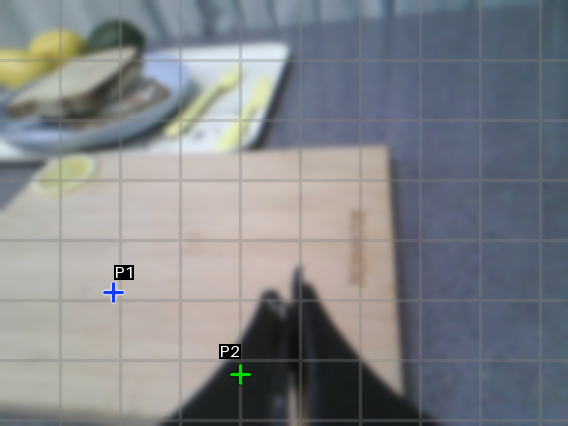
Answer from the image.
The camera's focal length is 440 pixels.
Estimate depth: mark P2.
8 cm
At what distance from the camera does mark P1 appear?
29 cm
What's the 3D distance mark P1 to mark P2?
24 cm
